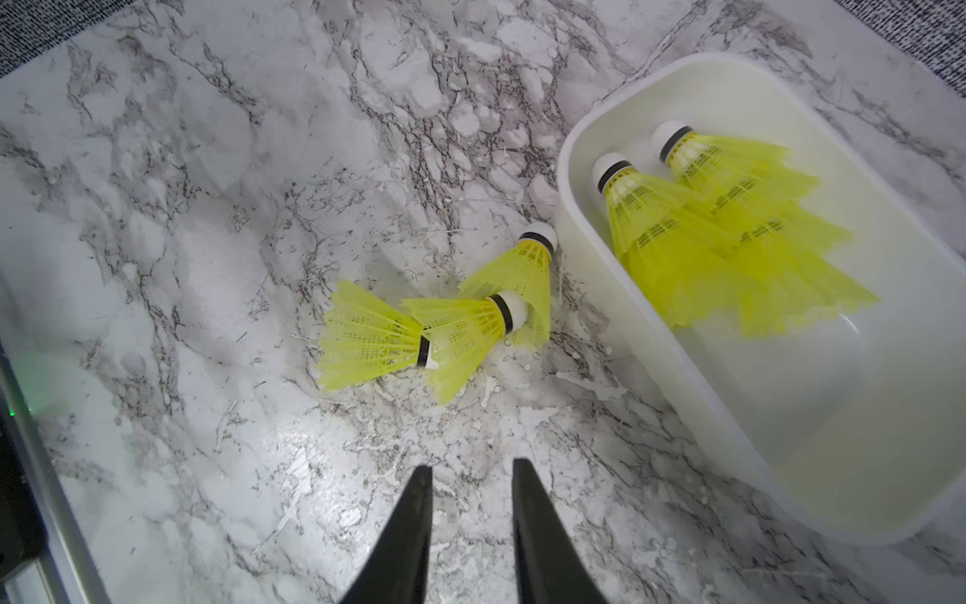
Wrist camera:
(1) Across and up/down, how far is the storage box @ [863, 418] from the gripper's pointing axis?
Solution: Aligning the claw with the storage box @ [863, 418] in the gripper's own frame takes 260 millimeters right and 82 millimeters down.
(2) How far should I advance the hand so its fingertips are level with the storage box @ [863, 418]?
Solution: The approach-axis offset between the TCP and the storage box @ [863, 418] is 106 millimeters.
